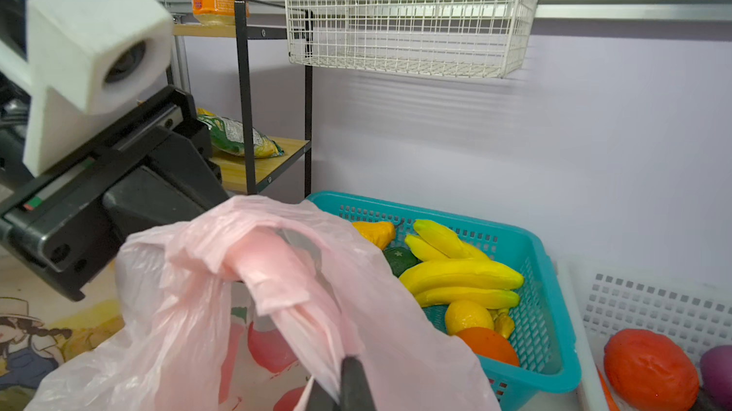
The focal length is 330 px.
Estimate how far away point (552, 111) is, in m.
0.439
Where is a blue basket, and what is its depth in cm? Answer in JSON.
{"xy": [541, 338], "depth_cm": 33.1}
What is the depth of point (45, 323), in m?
0.278
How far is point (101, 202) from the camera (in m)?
0.138
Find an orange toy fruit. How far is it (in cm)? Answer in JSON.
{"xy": [651, 375], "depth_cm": 32.5}
